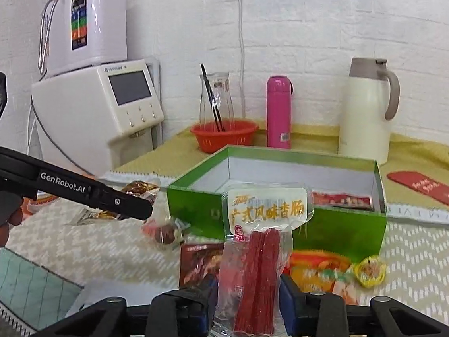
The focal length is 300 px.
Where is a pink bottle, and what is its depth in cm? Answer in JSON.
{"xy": [279, 86], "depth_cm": 69.9}
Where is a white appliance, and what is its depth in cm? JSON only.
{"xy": [102, 113], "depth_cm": 72.8}
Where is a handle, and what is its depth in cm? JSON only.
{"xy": [393, 102], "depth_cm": 56.0}
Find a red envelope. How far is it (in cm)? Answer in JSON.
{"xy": [416, 181], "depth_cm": 56.0}
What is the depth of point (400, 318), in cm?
7.6
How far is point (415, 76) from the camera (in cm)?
63.5
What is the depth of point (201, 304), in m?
0.097
